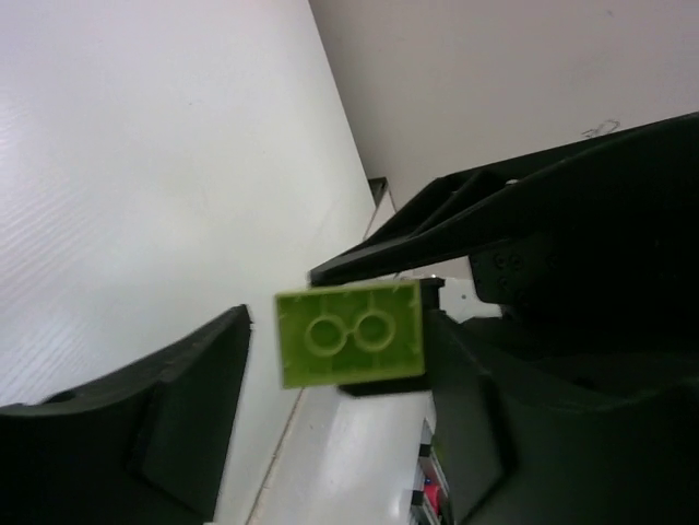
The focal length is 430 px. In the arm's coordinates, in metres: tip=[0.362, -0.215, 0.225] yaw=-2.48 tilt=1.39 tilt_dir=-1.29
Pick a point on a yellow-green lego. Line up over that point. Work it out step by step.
Yellow-green lego: pixel (343, 334)
Where the gripper would land: (334, 316)
Gap right in the picture ≈ -0.004 m
Gap up in the picture ≈ -0.006 m
Picture right, in the arm's axes = (cos(yaw), sin(yaw)) = (cos(-2.48), sin(-2.48)) = (-0.789, -0.614)
Picture up, in the arm's axes = (-sin(yaw), cos(yaw)) = (0.614, -0.789)
Move = gap right * picture right + gap up * picture up = -0.004 * (-0.789, -0.614) + (-0.006) * (0.614, -0.789) = (-0.001, 0.007) m
New position = tip + move = (0.362, -0.215) + (-0.001, 0.007) = (0.361, -0.208) m
Distance to move = sqrt((-0.001)^2 + 0.007^2) = 0.007 m
Lined up before moving (within 0.02 m)? 0.007 < 0.02, so yes
